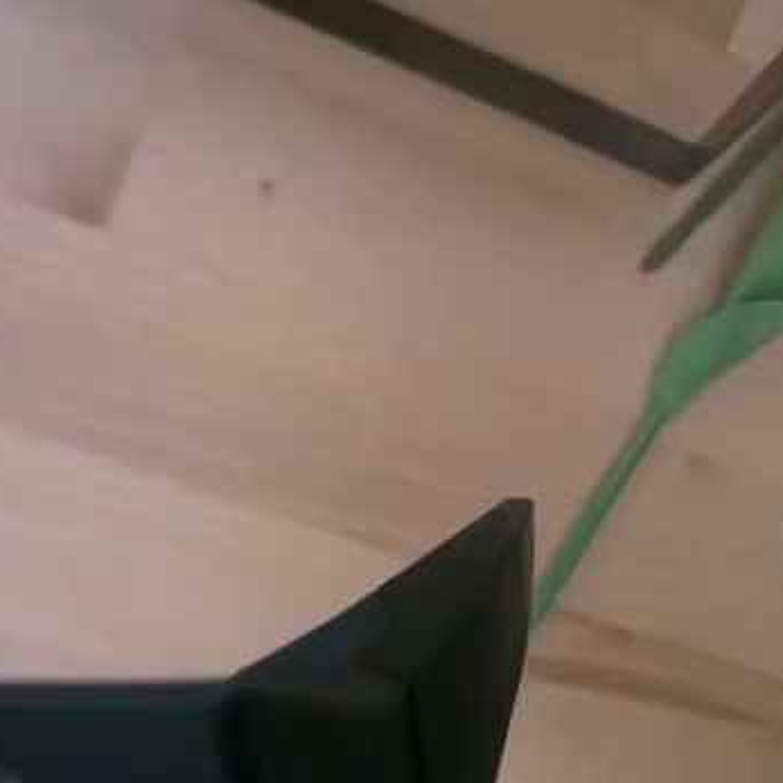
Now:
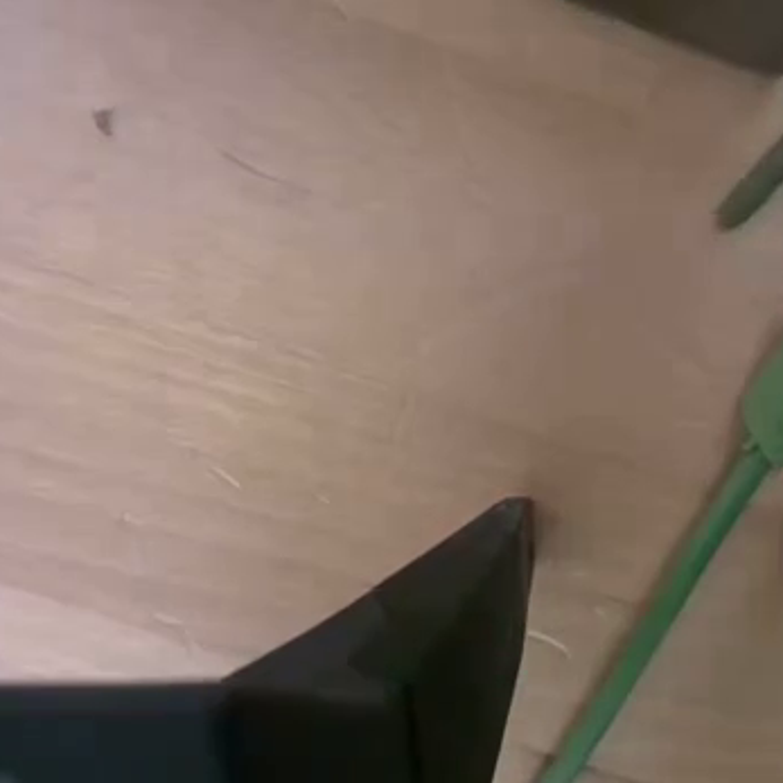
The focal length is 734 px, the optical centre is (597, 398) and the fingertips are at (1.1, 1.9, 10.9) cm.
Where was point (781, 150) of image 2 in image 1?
[679, 228]
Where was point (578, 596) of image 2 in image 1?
[548, 490]
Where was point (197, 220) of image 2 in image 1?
[319, 252]
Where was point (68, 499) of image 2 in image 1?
[220, 425]
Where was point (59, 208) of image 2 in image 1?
[231, 240]
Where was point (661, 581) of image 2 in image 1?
[601, 484]
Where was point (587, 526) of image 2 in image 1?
[556, 447]
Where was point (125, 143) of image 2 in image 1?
[279, 202]
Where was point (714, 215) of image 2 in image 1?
[638, 264]
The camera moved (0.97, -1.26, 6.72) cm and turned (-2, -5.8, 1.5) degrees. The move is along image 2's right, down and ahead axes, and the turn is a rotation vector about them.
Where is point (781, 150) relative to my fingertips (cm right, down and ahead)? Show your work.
Same point in image 1: (679, 228)
Lens distortion: small
Without the rotation = (679, 228) rotated by (2, 5.8, -1.5) degrees = (751, 195)
Shift in y = 195 - 150 = 45 px
Pixels from centre = 195 - 398 = -203 px
Depth = (focal length * move down - pixels from centre * move ahead) / shift = (734 * (-1.26) - (-203) * 6.72) / 45 = (-924.84 - (-1364.16)) / 45 = 439.32 / 45 = 9.8 cm
Right of the camera = (x - centre x) * depth / focal length = (781 - 597) * 9.8 / 734 = 2.5 cm
Down from the camera = (y - centre y) * depth / focal length = (150 - 398) * 9.8 / 734 = -3.3 cm
Offset = (right, down, depth) - fingertips = (2.5, -3.3, 9.8) - (1.1, 1.9, 10.9) = (1.4, -5.2, -1.1) cm
Between the fingers? no
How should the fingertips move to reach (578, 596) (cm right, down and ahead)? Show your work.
Same point in image 1: (548, 490)
Lens distortion: small
Without the rotation = (548, 490) rotated by (2, 5.8, -1.5) degrees = (625, 464)
Shift in y = 464 - 596 = -132 px
Pixels from centre = 464 - 398 = 66 px
Depth = (focal length * move down - pixels from centre * move ahead) / shift = (734 * (-1.26) - 66 * 6.72) / (-132) = (-924.84 - 443.52) / (-132) = -1368.36 / (-132) = 10.4 cm
Right of the camera = (x - centre x) * depth / focal length = (578 - 597) * 10.4 / 734 = -0.3 cm
Down from the camera = (y - centre y) * depth / focal length = (596 - 398) * 10.4 / 734 = 2.8 cm
Offset = (right, down, depth) - fingertips = (-0.3, 2.8, 10.4) - (1.1, 1.9, 10.9) = (-1.4, 0.9, -0.5) cm
Between the fingers? yes
